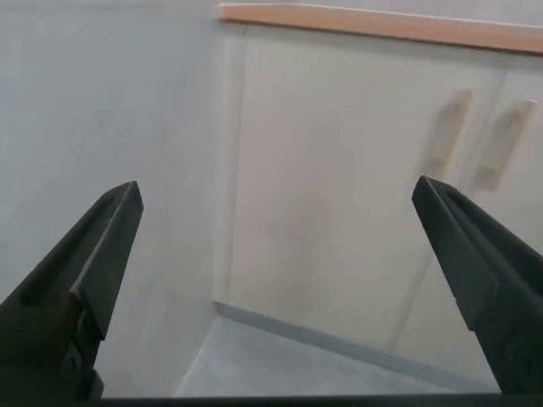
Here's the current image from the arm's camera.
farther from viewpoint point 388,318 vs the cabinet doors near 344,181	Point 388,318
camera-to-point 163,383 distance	75.0 cm
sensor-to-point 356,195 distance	70.7 cm
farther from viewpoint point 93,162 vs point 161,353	Point 161,353
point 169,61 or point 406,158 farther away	Point 406,158
